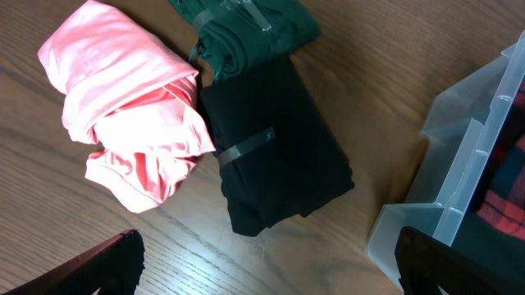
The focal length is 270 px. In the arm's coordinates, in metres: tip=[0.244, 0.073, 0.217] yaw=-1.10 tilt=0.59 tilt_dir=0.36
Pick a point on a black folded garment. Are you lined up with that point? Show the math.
Black folded garment: pixel (275, 147)
Where the gripper would land: (250, 204)
Offset right in the image: about 0.025 m
Offset up in the image: about 0.058 m
Image right, in the arm's axes = (cos(yaw), sin(yaw)) = (cos(-1.10), sin(-1.10)) = (0.454, -0.891)
Image up, in the arm's axes = (-sin(yaw), cos(yaw)) = (0.891, 0.454)
Move = offset right * image right + offset up * image up = 0.025 * (0.454, -0.891) + 0.058 * (0.891, 0.454) = (0.063, 0.004) m
Target = tip + move = (0.244, 0.073) + (0.063, 0.004) = (0.307, 0.077) m
Length of the move = sqrt(0.063^2 + 0.004^2) = 0.063 m
Lined up (within 0.02 m)? 0.063 >= 0.02, so no
